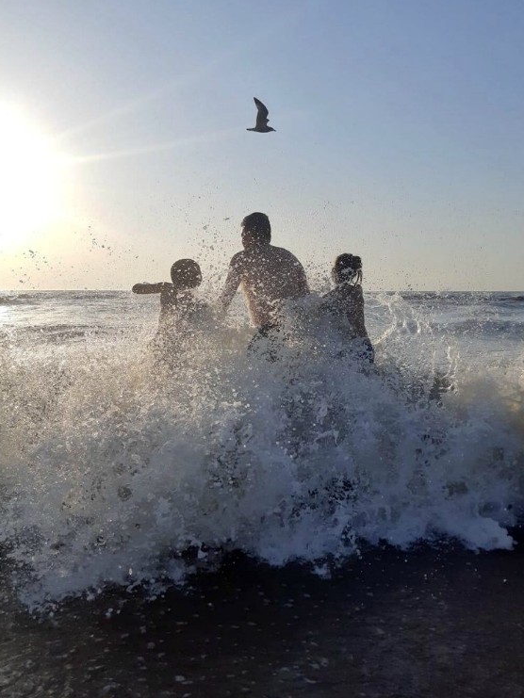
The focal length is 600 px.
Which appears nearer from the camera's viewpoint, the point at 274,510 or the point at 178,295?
the point at 274,510

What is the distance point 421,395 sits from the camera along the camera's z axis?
5.21 metres

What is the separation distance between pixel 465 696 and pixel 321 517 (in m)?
1.80

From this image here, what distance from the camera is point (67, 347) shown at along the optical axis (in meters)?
12.0

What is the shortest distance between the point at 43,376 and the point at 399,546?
13.4ft

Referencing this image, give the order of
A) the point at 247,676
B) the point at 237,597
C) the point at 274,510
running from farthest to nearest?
the point at 274,510 > the point at 237,597 > the point at 247,676

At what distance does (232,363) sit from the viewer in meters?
5.39

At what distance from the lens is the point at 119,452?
13.9 feet

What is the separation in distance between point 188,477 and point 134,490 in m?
0.37

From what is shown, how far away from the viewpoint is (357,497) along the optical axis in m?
4.43

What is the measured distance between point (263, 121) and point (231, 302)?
2.60m

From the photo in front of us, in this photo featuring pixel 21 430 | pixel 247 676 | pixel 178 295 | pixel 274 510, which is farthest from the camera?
pixel 178 295

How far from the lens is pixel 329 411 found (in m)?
4.85

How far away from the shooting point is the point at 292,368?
5.24 m

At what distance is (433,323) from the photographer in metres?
19.4

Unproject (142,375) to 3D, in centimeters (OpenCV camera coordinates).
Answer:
(-124, 28, 620)

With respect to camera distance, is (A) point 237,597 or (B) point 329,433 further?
(B) point 329,433

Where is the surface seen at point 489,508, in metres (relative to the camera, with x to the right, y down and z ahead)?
(1.78, 1.25, 4.64)

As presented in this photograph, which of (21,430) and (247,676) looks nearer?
(247,676)

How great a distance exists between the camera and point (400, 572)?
11.9 feet

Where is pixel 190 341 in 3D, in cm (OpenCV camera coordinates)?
(-71, -7, 598)

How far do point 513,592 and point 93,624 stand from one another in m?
2.32

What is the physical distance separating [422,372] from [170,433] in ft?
9.60
